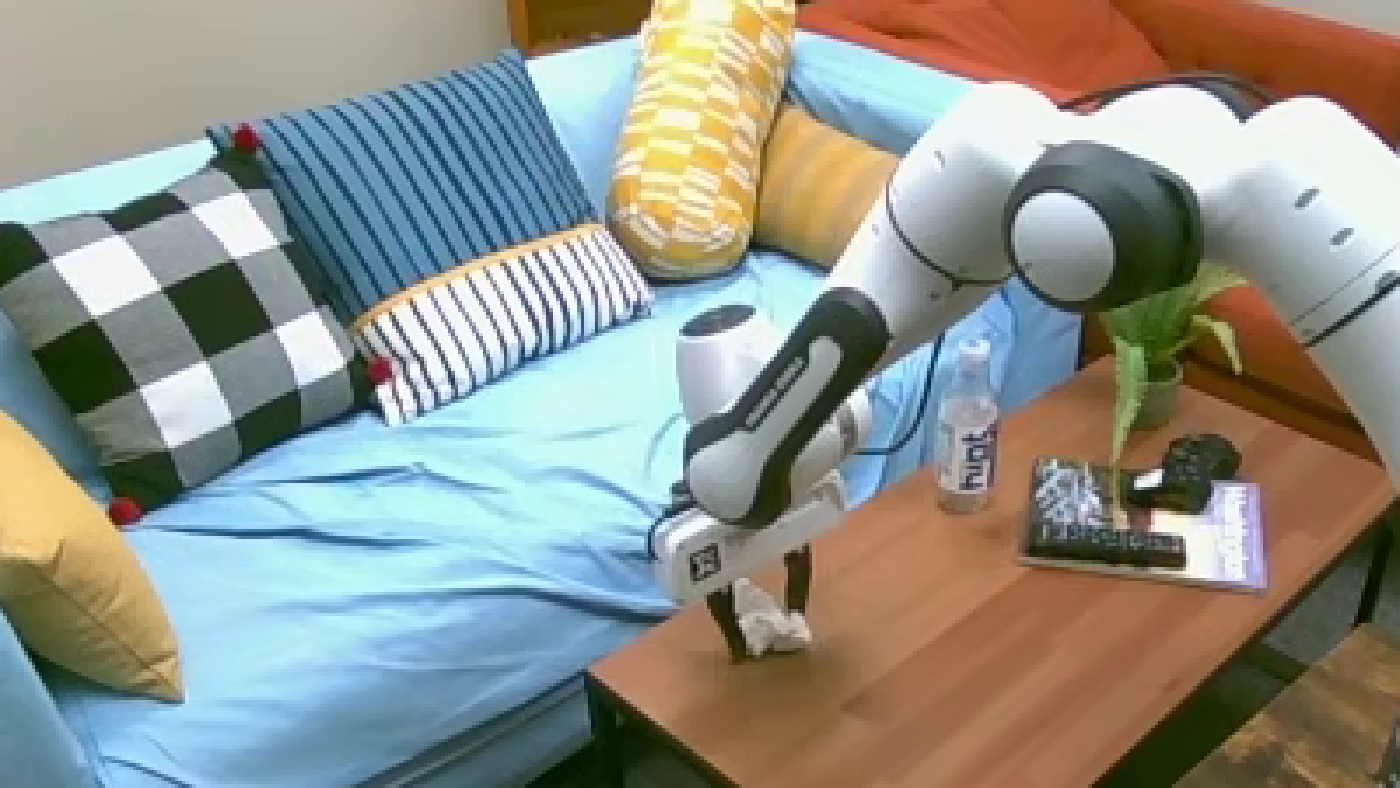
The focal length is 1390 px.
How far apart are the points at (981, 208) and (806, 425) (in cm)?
21.5
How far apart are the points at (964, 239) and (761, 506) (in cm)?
27.6
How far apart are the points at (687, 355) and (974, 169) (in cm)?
35.3
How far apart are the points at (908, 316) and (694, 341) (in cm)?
24.7
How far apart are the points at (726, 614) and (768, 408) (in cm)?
32.6
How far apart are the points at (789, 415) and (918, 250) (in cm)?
16.3
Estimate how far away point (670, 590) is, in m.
1.249
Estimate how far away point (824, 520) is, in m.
1.329
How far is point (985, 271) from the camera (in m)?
0.953
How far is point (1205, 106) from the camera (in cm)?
86.0
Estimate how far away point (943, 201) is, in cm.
92.5
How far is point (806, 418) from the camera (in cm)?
102.8
